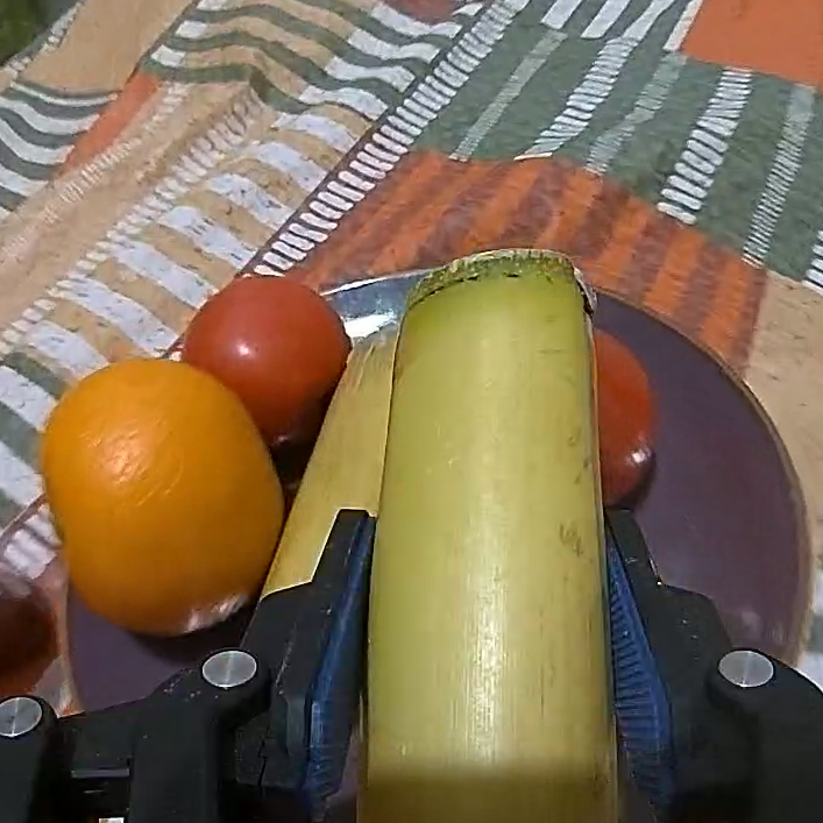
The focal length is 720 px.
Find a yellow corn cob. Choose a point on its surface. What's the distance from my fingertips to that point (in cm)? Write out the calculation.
Where the fingertips would meet: at (485, 559), depth ≈ 12.9 cm
Yellow corn cob: at (489, 736), depth ≈ 8.4 cm
Forward = object depth - fingertip depth = 8.4 - 12.9 = -4.5 cm
Right of the fingertips ≈ 0.0 cm
Down from the fingertips ≈ 1.2 cm
Distance = sqrt(forward^2 + right^2 + down^2) = sqrt((-4.5)^2 + 0.0^2 + 1.2^2) = 4.7 cm
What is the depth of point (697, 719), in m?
0.071
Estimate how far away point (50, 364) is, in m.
0.226
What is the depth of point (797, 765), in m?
0.059
